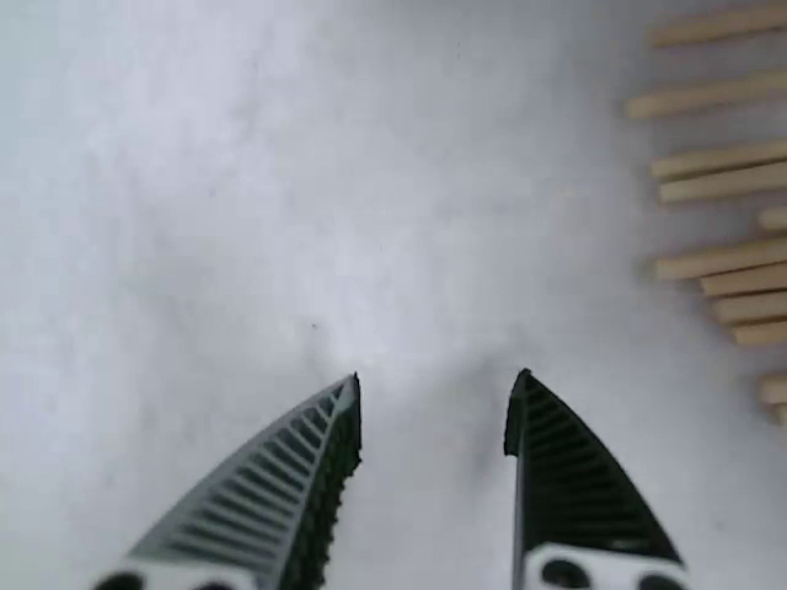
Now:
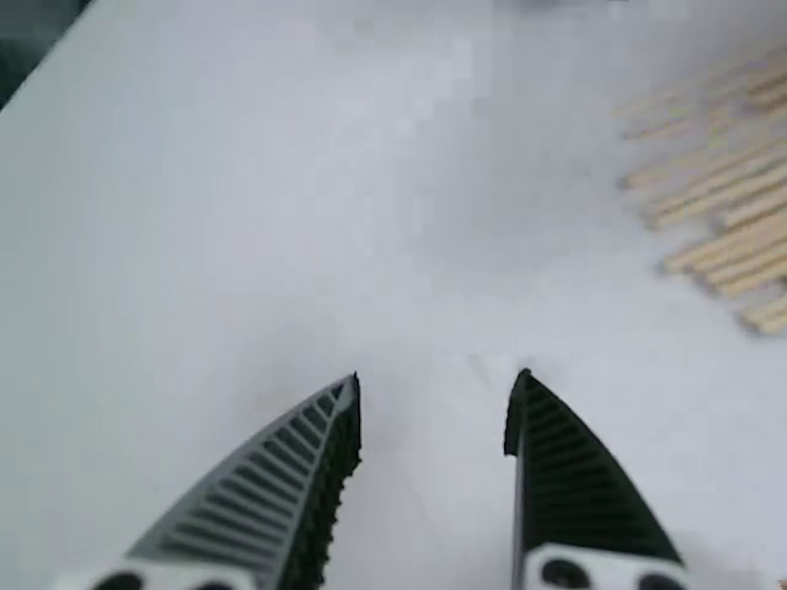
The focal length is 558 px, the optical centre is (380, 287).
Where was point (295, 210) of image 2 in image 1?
[68, 32]
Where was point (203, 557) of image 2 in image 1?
on the gripper
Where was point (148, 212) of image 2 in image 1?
out of view
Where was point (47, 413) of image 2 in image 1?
out of view
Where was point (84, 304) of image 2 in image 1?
out of view
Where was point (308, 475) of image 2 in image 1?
on the gripper
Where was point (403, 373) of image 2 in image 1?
[178, 342]
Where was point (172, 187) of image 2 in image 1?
out of view
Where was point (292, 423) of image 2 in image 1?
on the gripper
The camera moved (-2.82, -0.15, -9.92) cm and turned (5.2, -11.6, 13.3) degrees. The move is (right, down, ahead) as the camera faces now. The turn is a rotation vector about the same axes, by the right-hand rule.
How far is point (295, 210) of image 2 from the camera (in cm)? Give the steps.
In image 1: (68, 32)
Lens distortion: small
With the camera's turn undone = (68, 32) rotated by (-5.2, 11.6, -13.3) degrees = (171, 167)
Shift in x = 171 - 295 = -124 px
Pixels from centre = 171 - 380 = -209 px
Depth = (focal length * move right - pixels from centre * move ahead) / shift = (558 * (-2.82) - (-209) * (-9.92)) / (-124) = (-1573.56 - 2073.28) / (-124) = -3646.84 / (-124) = 29.4 cm
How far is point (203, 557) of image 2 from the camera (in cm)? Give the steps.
In image 1: it moves with the camera, so can't triangulate
Depth: about 8.0 cm
